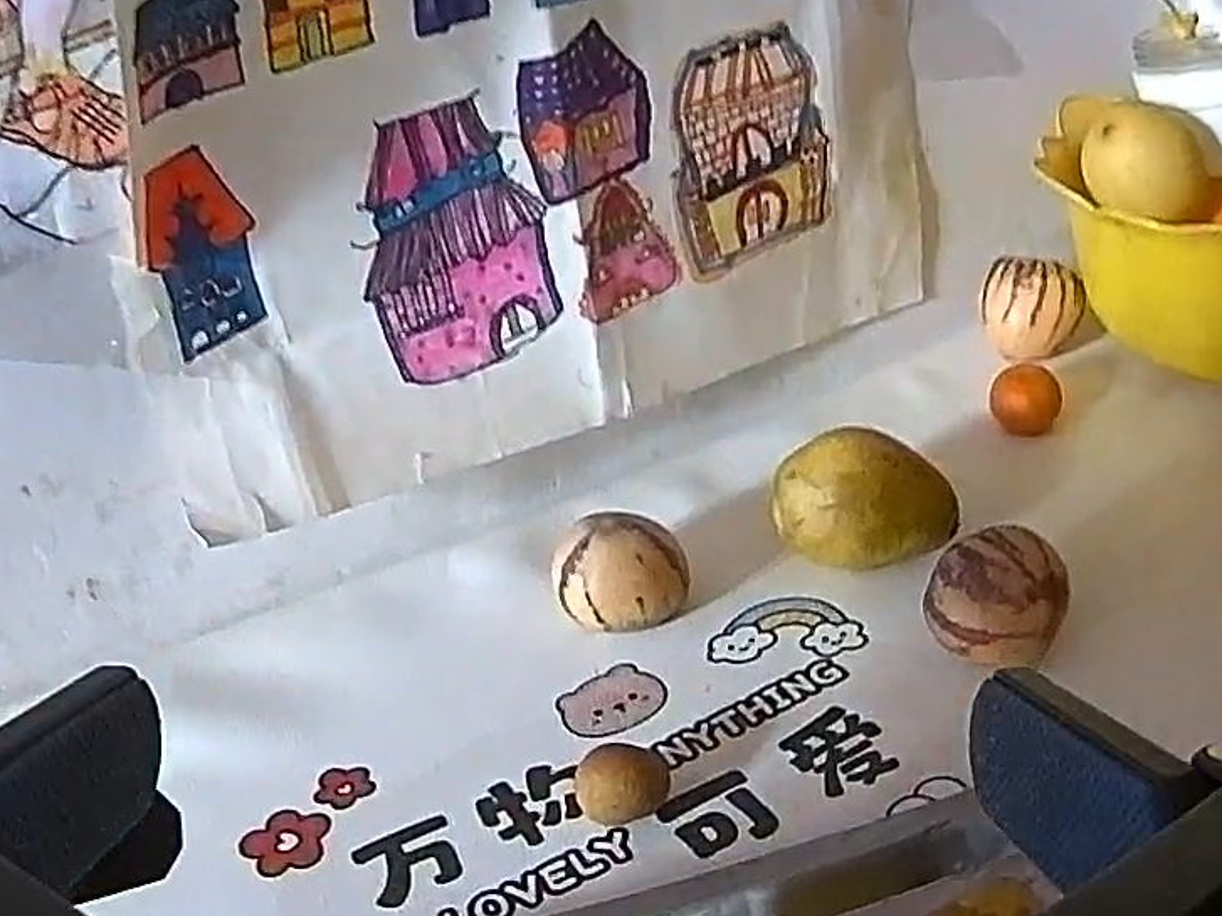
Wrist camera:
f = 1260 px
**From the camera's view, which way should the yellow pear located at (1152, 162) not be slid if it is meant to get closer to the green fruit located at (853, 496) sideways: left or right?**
right

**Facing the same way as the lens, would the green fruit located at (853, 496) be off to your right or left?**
right

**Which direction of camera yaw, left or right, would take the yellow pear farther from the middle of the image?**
left

